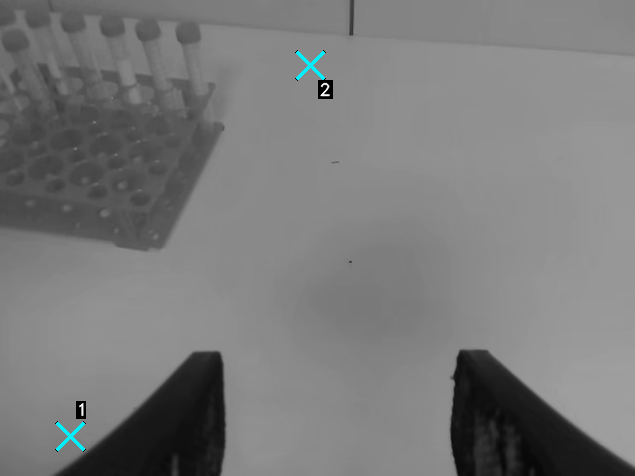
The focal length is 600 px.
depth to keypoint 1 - 0.40 m.
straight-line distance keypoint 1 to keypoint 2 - 0.45 m.
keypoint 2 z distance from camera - 0.67 m.
